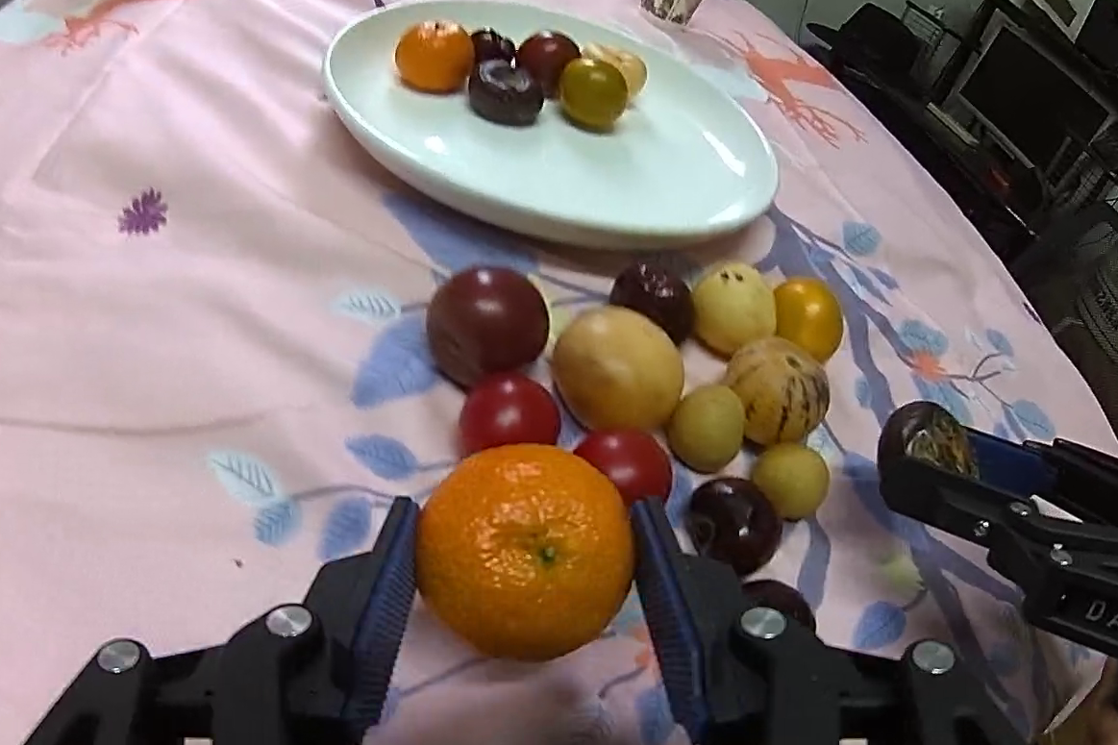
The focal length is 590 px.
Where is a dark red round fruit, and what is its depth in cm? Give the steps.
Pixel: (487, 326)
Edge pixels: (428, 345), (544, 299)
Apparent size = √((544 - 428)² + (345 - 299)²) = 125 px
Physical size ≈ 4.0 cm
Distance = focal length · physical size / apparent size = 590 · 4.0 / 125 = 18.9 cm
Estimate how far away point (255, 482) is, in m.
0.158
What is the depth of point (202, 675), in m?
0.067
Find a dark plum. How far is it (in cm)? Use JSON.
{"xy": [734, 522], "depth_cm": 16.7}
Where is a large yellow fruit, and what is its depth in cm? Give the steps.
Pixel: (616, 367)
Edge pixels: (549, 364), (684, 372)
Apparent size = √((684 - 549)² + (372 - 364)²) = 135 px
Physical size ≈ 4.4 cm
Distance = focal length · physical size / apparent size = 590 · 4.4 / 135 = 19.2 cm
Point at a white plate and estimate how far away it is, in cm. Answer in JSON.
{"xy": [621, 182], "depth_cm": 29.5}
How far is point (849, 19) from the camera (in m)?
1.087
